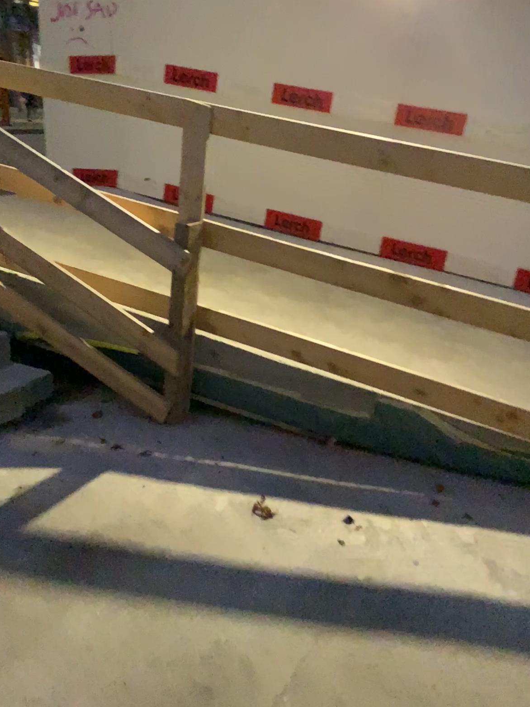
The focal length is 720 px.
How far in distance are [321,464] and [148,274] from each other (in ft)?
5.36

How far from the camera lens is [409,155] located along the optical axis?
2.82m

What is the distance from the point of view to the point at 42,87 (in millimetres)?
3390

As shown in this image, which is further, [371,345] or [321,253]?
[371,345]

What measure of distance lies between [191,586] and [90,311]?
165cm

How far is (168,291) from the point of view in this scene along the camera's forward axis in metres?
3.48

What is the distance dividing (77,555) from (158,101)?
198 centimetres

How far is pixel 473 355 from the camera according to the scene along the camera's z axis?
376 centimetres

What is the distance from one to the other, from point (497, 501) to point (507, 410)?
0.37 m

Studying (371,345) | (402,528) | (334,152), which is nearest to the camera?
(402,528)

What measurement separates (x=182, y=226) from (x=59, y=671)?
1.97 metres

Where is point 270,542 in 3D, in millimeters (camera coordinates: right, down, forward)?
(19, 688, 2662)

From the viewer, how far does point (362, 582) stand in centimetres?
243

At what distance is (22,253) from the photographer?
3692mm

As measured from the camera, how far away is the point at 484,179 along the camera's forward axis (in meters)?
2.76

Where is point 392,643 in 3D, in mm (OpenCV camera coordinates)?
(371, 846, 2153)

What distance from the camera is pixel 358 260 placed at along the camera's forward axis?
3.09 m

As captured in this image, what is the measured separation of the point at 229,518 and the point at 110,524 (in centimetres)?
45

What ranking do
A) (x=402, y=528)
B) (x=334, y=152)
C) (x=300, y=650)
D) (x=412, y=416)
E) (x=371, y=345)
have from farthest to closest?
(x=371, y=345), (x=412, y=416), (x=334, y=152), (x=402, y=528), (x=300, y=650)

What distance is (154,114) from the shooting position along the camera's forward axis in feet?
10.5

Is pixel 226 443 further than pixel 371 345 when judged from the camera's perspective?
No

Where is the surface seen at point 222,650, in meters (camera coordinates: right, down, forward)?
(-0.12, 0.86, 2.13)
